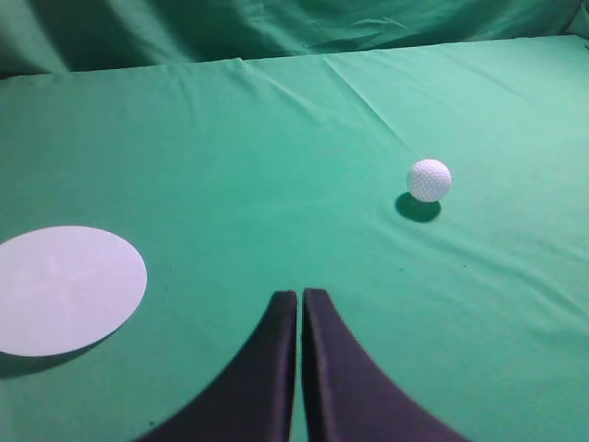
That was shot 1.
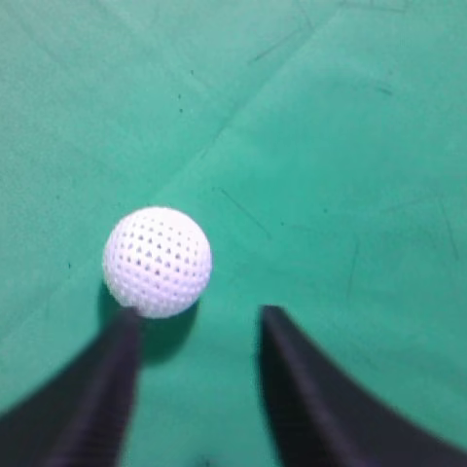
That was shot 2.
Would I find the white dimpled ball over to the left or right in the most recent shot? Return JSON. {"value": "left"}
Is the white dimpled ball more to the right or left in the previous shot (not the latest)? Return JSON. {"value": "right"}
